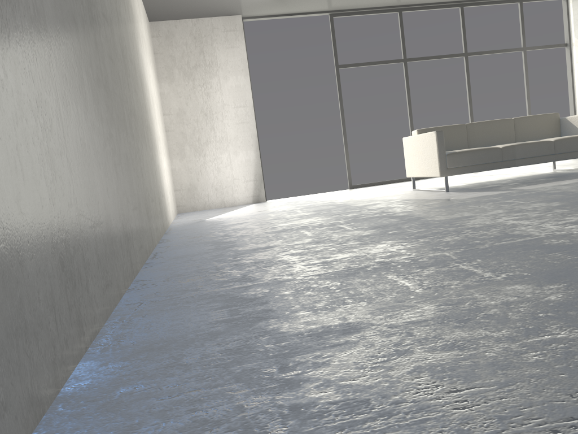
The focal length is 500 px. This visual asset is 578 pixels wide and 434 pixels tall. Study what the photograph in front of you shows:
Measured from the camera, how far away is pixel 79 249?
144cm

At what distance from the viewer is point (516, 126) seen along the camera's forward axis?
18.1 ft

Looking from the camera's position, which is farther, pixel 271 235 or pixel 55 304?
pixel 271 235

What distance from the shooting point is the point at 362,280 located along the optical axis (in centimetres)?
176

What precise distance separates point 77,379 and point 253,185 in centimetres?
574

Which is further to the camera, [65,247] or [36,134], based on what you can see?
[65,247]

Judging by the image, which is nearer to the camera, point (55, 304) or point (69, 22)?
point (55, 304)

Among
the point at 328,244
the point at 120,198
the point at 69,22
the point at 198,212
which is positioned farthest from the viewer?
the point at 198,212

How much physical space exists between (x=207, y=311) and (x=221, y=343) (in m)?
0.34

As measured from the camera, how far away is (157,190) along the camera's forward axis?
4.21m

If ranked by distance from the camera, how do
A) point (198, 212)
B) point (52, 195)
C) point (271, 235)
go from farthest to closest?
point (198, 212) → point (271, 235) → point (52, 195)

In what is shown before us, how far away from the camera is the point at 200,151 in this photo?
6.68 m

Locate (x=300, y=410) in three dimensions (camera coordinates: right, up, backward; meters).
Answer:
(0.02, -0.34, -0.88)

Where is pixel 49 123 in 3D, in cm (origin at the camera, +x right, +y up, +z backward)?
(-63, 25, -131)

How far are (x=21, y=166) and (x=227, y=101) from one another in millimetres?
5820

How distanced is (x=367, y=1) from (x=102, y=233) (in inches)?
238

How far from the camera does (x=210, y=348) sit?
49.4 inches

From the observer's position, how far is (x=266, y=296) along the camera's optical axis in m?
1.70

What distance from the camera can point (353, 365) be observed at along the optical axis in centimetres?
104

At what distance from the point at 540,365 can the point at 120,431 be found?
2.54 ft

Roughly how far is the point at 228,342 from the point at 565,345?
77cm

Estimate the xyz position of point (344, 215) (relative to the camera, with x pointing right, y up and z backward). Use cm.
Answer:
(43, 1, -390)

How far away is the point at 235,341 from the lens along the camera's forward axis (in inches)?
50.5
